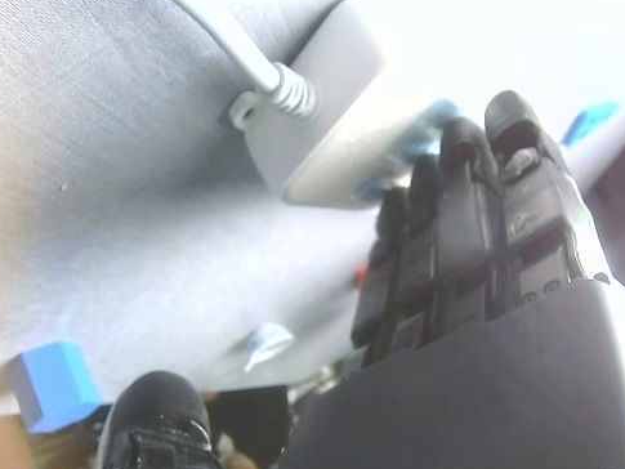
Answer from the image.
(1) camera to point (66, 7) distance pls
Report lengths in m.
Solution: roughly 0.108 m
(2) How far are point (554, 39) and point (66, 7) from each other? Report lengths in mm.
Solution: roughly 226 mm
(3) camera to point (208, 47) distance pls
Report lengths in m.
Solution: roughly 0.133 m
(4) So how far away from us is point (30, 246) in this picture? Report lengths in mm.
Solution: roughly 166 mm
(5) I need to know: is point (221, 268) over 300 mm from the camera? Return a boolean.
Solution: false
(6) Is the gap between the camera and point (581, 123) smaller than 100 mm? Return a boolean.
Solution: false
